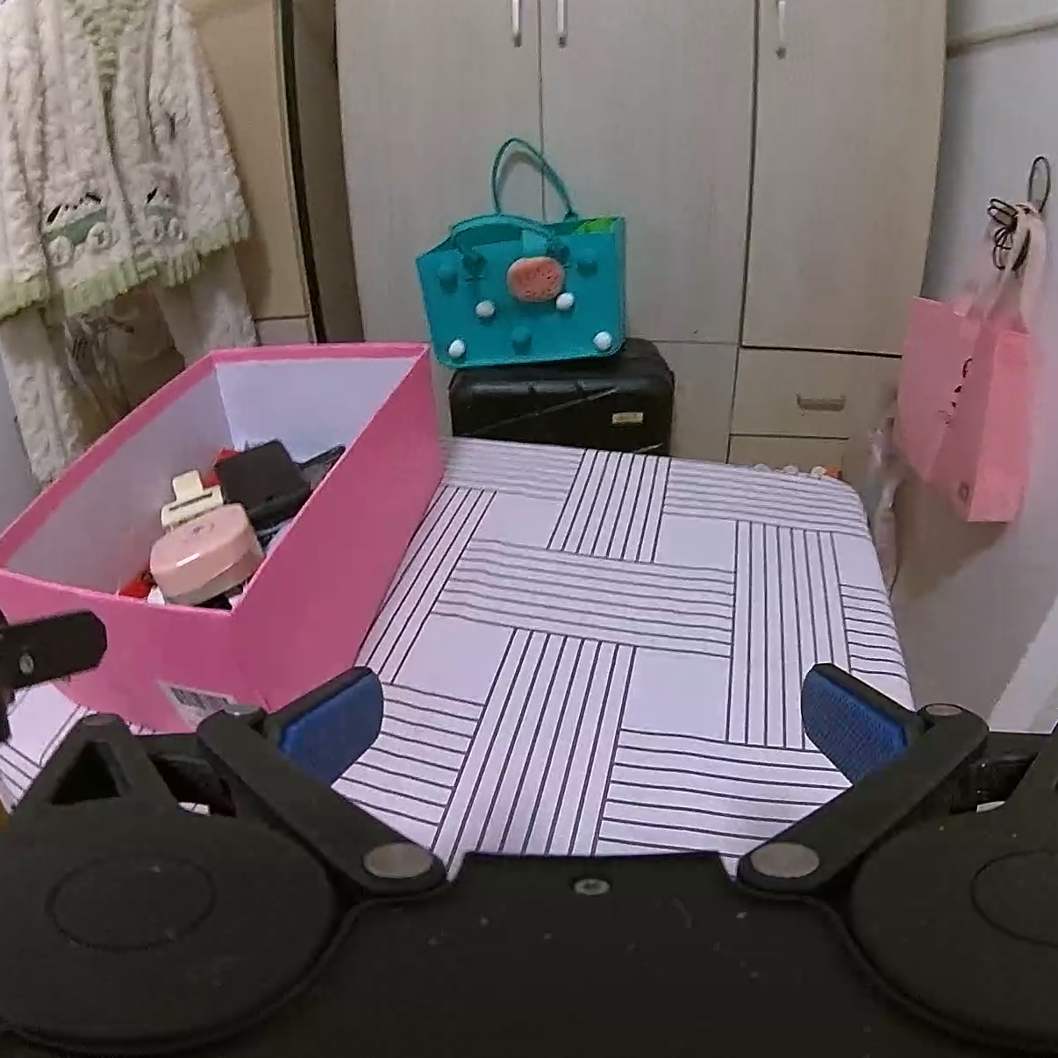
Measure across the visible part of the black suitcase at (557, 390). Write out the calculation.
Physical size ~ 34.9 cm
Edges: (451, 383), (673, 398)
Size in pixels = sqrt((673 - 451)**2 + (398 - 383)**2) = 223 px
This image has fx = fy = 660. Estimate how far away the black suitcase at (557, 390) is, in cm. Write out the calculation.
Distance from the camera = focal length * physical size / size in pixels = 660 * 34.9 / 223 = 103.3 cm
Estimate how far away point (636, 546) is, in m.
0.450
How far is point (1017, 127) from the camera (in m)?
0.683
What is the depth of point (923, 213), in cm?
98.0
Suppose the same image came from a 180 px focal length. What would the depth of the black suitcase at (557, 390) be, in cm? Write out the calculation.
Distance from the camera = focal length * physical size / size in pixels = 180 * 34.9 / 223 = 28.2 cm
